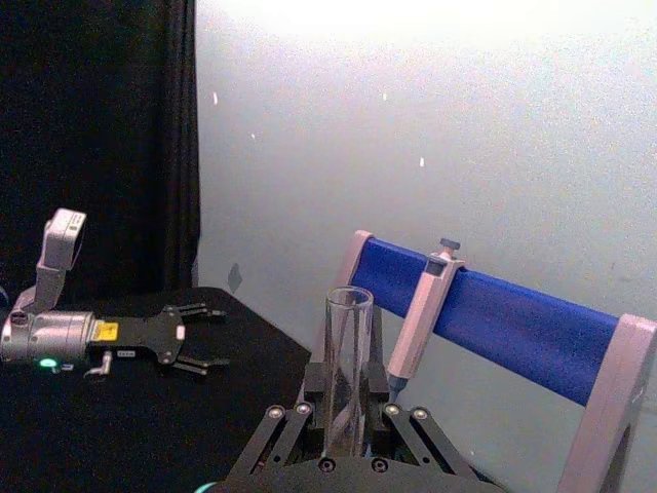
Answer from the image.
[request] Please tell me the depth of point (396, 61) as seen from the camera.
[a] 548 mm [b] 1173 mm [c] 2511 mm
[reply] a
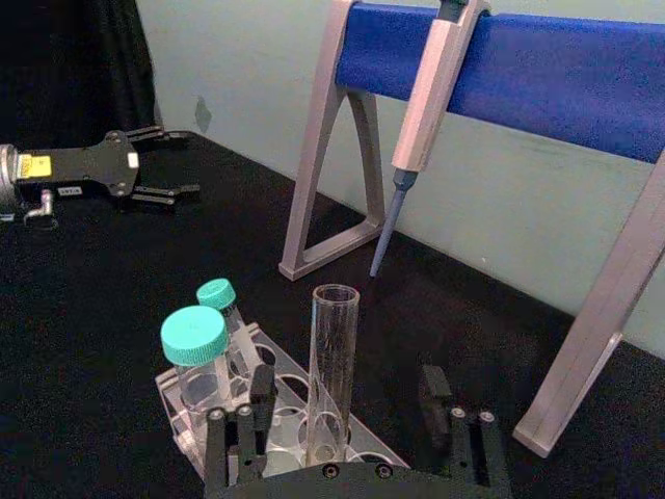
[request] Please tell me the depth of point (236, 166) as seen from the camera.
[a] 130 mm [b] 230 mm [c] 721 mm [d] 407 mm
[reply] c
